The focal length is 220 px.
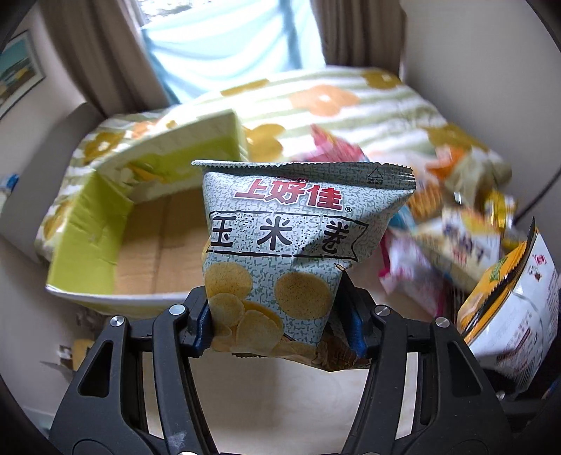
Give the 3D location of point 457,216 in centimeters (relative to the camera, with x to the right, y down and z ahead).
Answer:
(20.6, 0.1, 19.0)

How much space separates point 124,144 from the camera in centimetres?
93.9

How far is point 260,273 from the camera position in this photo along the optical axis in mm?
76

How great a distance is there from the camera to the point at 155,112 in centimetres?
115.8

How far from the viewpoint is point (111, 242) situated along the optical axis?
1.043ft

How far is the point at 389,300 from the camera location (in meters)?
0.221

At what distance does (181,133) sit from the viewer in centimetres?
30.1

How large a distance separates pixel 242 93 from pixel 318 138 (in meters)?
0.899

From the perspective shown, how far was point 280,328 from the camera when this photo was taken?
0.242ft

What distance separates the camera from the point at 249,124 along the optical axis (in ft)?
2.658

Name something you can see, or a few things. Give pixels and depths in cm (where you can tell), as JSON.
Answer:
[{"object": "grey-green speckled chip bag", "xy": [298, 238], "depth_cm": 7.9}, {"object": "open cardboard box", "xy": [88, 238]}, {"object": "floral-striped blanket", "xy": [351, 102], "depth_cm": 80.1}]

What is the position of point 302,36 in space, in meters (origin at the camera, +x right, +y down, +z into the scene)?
(0.134, -1.134, 1.015)

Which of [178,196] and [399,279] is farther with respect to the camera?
[178,196]

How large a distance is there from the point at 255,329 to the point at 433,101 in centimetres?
130.7

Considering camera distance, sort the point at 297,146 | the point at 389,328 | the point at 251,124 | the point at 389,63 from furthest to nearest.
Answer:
the point at 389,63, the point at 251,124, the point at 297,146, the point at 389,328

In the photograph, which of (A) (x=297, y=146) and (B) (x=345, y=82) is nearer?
(A) (x=297, y=146)

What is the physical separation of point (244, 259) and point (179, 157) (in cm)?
32.2

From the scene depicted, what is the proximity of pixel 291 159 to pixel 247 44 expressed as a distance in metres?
1.025
